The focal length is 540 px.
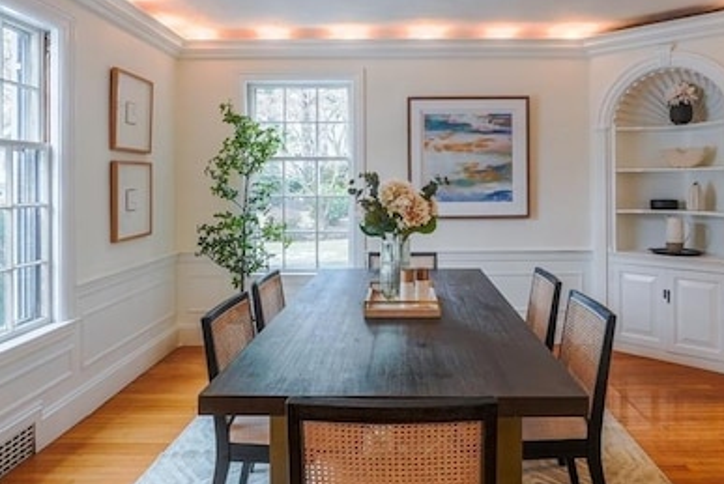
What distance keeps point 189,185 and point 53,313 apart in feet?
5.60

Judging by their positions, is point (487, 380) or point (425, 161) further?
point (425, 161)

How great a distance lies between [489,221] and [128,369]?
288cm

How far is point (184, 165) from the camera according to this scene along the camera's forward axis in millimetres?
4614

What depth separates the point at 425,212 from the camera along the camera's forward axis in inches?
90.4

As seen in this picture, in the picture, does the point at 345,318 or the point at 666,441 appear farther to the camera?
the point at 666,441

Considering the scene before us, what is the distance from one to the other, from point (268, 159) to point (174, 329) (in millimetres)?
1589

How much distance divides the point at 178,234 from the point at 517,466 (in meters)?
3.75

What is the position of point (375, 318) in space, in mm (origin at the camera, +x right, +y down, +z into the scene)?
(62, 302, 2265)

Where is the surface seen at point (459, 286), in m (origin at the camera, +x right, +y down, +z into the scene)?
(0.51, 0.22, 2.84)

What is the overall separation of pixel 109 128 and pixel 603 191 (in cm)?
363

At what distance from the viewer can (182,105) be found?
4586 mm

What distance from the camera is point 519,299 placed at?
4594 mm

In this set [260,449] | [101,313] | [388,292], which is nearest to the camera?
[260,449]

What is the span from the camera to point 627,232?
433 cm

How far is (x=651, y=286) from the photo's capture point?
13.2 ft

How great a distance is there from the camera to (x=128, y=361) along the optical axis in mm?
3901

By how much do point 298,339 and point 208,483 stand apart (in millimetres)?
1088

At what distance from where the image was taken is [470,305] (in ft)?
8.04

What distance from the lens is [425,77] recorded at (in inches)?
174

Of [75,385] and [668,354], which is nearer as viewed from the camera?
[75,385]

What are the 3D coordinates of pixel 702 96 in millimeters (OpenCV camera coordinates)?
(2620, -1119, 3889)

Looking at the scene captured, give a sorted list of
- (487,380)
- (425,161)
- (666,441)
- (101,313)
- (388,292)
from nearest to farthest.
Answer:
1. (487,380)
2. (388,292)
3. (666,441)
4. (101,313)
5. (425,161)
